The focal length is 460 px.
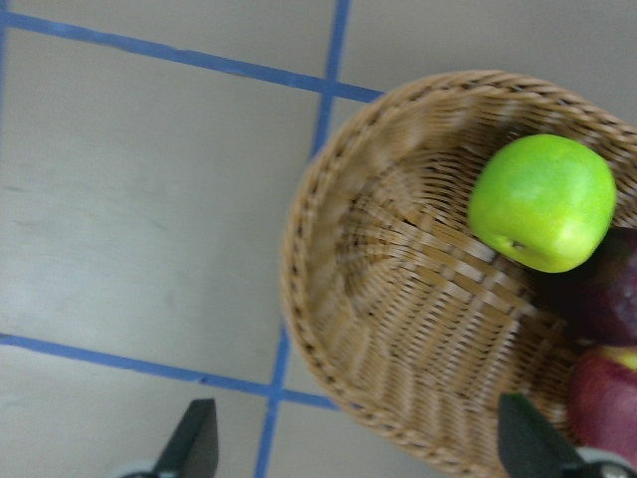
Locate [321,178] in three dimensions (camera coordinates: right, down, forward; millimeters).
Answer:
(1, -35, 269)

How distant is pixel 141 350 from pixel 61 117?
18.2 centimetres

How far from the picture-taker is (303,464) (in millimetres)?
375

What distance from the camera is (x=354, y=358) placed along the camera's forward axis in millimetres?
319

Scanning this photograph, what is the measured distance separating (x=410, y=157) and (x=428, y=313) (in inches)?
4.50

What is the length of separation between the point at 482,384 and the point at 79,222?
1.069ft

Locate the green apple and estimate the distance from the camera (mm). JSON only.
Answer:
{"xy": [541, 203], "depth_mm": 273}

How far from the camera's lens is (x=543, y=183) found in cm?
27.2

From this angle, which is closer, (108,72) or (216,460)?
(216,460)

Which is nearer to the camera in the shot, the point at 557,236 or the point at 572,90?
the point at 557,236

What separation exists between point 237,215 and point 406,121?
0.140 m

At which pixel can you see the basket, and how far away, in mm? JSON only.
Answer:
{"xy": [300, 289], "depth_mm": 278}

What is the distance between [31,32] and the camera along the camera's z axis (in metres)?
0.322

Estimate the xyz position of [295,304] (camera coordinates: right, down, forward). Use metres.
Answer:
(-0.015, 0.039, 0.280)

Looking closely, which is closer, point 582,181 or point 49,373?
point 582,181

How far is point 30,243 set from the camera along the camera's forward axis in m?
0.346

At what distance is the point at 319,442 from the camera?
0.372m

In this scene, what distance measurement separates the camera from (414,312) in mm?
343

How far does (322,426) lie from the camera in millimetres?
369
